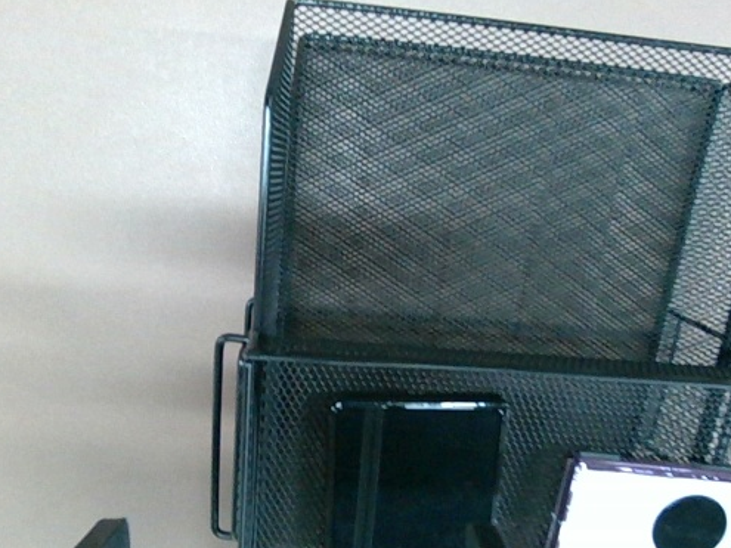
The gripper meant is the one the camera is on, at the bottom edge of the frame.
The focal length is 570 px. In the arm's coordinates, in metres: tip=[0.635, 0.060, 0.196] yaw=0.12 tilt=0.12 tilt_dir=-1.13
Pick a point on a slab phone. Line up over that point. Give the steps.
Slab phone: at (412, 510)
Going straight down, the gripper lands at: (305, 435)
Offset right in the image ~ 0.044 m
Offset up in the image ~ -0.030 m
Image right, in the arm's axes = (cos(yaw), sin(yaw)) = (cos(0.12), sin(0.12)) = (0.993, 0.120)
Image up, in the arm's axes = (-sin(yaw), cos(yaw)) = (-0.120, 0.993)
Move = offset right * image right + offset up * image up = 0.044 * (0.993, 0.120) + (-0.030) * (-0.120, 0.993) = (0.047, -0.025) m
Goal = tip + move = (0.635, 0.060) + (0.047, -0.025) = (0.682, 0.035) m
Distance to move = sqrt(0.047**2 + (-0.025)**2) = 0.053 m
Lined up to begin with (within 0.02 m)? 0.053 >= 0.02, so no
